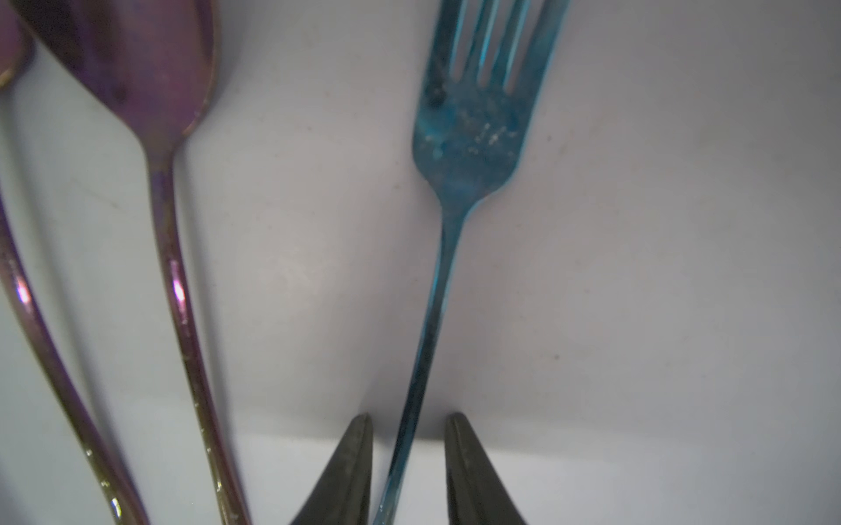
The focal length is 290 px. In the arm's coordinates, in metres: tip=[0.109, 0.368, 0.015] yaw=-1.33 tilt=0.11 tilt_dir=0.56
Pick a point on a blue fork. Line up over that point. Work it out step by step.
Blue fork: pixel (473, 132)
Going straight down, the gripper lands at: (414, 430)
Offset right in the image ≈ 0.012 m
Offset up in the image ≈ 0.083 m
Image right, in the arm's axes = (cos(yaw), sin(yaw)) = (cos(-1.33), sin(-1.33)) = (0.238, -0.971)
Image up, in the arm's axes = (-sin(yaw), cos(yaw)) = (0.971, 0.238)
Move = offset right × image right + offset up × image up = 0.012 × (0.238, -0.971) + 0.083 × (0.971, 0.238) = (0.083, 0.008) m
New position = tip + move = (0.109, 0.368) + (0.083, 0.008) = (0.192, 0.376) m
Distance to move = √(0.083² + 0.008²) = 0.083 m
Already lined up (within 0.02 m)? 0.083 ≥ 0.02, so no
